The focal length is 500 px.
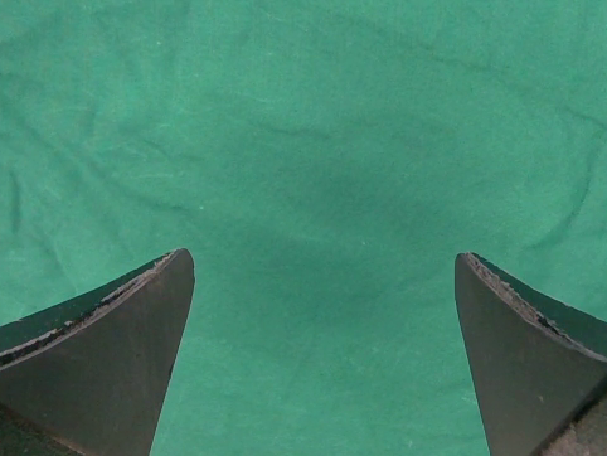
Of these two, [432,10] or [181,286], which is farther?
[432,10]

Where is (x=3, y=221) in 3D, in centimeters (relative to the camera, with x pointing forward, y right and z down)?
(28.8, -16.7, -0.4)

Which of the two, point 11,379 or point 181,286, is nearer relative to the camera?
point 11,379

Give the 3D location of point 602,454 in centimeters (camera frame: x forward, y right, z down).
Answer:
(6.5, 4.0, 3.1)

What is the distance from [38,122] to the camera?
0.905 feet

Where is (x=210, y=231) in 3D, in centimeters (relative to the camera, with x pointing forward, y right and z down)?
(28.5, -5.2, 0.1)

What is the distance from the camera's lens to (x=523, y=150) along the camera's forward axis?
0.270m

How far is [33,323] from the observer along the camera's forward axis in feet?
0.311

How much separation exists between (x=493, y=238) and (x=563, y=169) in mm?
56

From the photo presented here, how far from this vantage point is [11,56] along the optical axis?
0.269 m

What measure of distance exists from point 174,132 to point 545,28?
0.212m

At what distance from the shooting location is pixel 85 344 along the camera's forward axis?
3.61 inches

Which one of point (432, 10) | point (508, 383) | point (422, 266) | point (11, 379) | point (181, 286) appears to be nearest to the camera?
point (11, 379)

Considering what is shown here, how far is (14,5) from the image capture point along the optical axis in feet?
0.865

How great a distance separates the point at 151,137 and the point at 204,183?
3.8 cm

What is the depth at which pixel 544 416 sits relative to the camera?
8.3 centimetres

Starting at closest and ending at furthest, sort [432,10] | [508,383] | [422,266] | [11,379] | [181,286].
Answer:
1. [11,379]
2. [508,383]
3. [181,286]
4. [432,10]
5. [422,266]

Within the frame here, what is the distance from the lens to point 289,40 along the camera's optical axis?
26.3cm

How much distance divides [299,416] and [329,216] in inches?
4.94

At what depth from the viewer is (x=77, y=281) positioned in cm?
29.4

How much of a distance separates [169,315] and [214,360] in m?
0.178

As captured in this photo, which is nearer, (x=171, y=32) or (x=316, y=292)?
(x=171, y=32)

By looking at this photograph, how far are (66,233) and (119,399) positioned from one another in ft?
0.685
